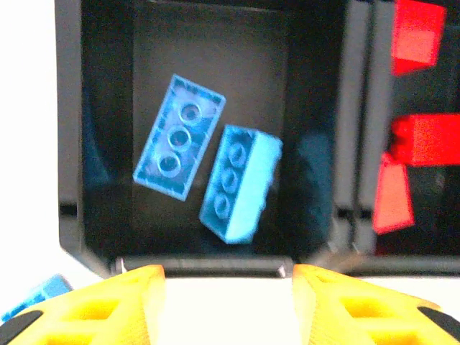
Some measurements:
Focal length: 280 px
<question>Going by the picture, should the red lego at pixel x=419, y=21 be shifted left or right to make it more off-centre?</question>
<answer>right</answer>
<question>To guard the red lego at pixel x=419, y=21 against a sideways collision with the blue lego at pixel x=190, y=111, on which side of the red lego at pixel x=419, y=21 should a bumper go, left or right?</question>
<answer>left</answer>
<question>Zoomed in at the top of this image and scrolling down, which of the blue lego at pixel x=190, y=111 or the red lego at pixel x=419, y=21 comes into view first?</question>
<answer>the red lego</answer>
